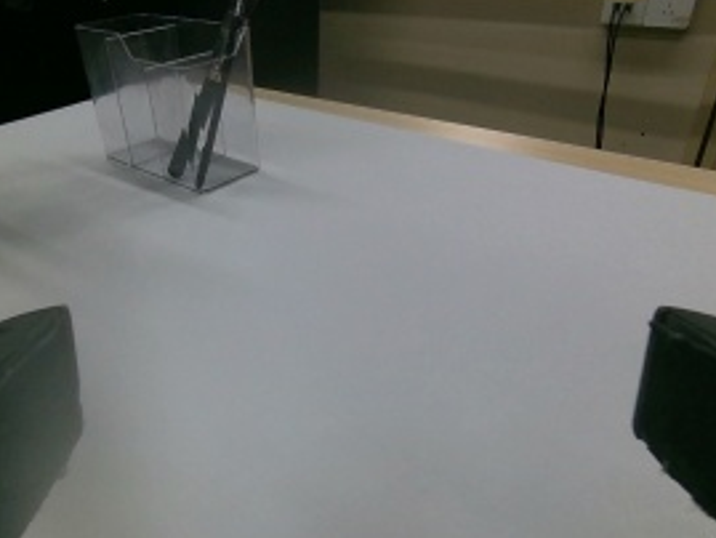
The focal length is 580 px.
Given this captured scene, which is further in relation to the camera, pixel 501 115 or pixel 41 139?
pixel 501 115

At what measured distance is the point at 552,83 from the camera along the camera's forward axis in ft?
4.818

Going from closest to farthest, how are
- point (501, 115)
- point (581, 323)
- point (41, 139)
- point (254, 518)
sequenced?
point (254, 518)
point (581, 323)
point (41, 139)
point (501, 115)

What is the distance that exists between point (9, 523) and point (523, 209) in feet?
1.131

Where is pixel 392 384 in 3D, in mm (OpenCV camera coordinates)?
(13, 47, 234)

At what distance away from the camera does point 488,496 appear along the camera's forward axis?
18.9cm

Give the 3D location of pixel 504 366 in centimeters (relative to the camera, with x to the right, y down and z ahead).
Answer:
(6.0, 4.0, 24.4)

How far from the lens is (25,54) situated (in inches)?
30.97

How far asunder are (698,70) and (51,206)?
1.366 metres

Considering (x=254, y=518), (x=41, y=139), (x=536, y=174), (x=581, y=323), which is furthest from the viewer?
(x=41, y=139)

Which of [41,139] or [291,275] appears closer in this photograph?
[291,275]

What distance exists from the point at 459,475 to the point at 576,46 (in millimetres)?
1421

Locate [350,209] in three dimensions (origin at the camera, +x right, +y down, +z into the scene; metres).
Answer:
(-0.006, -0.038, 0.374)

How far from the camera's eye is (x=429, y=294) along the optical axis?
0.291 metres

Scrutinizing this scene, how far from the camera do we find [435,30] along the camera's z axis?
1.575 meters

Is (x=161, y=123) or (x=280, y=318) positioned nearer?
(x=280, y=318)

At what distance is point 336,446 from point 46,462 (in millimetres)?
143

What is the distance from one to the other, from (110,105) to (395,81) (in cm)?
138.1

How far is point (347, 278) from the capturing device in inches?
11.95

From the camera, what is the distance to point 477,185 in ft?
1.325

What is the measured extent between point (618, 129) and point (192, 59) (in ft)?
4.295

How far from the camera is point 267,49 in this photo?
1.252m

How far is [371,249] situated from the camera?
1.079 ft
